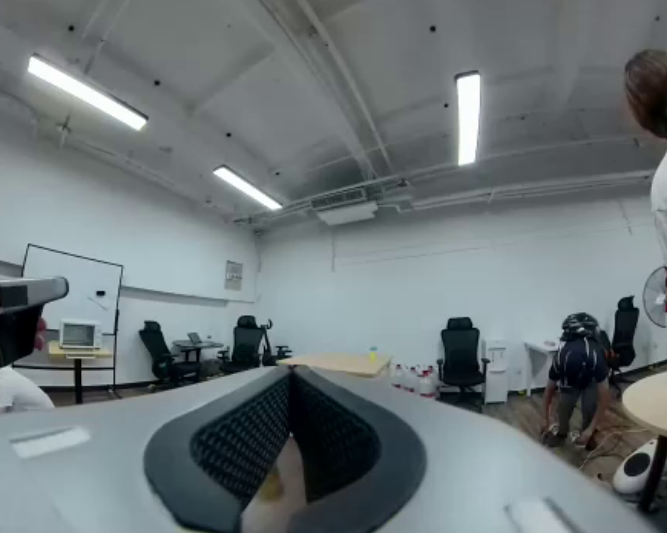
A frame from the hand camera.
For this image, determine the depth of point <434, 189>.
around 366 centimeters
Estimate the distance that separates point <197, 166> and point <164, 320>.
around 253 centimeters
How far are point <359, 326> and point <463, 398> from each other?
around 192 centimeters
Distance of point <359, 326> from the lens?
around 392 centimeters
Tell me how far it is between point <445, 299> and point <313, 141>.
around 301 centimeters
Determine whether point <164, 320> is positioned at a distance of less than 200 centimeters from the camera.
no
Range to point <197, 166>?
around 300 centimeters
